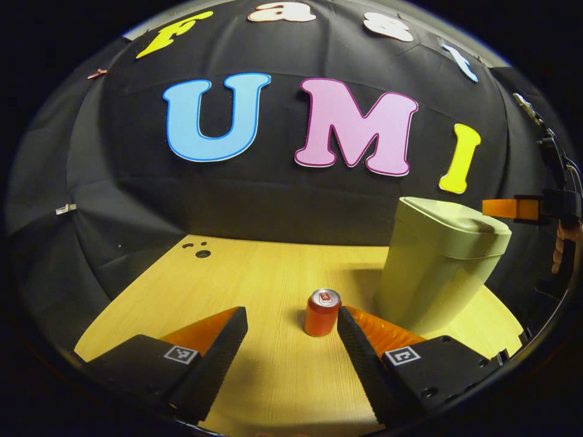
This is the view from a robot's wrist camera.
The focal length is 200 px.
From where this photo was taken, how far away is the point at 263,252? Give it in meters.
0.631 m

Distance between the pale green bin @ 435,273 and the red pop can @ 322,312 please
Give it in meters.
0.190 m

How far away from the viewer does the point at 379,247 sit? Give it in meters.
0.695 m

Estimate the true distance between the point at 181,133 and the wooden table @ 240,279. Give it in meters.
0.520 m

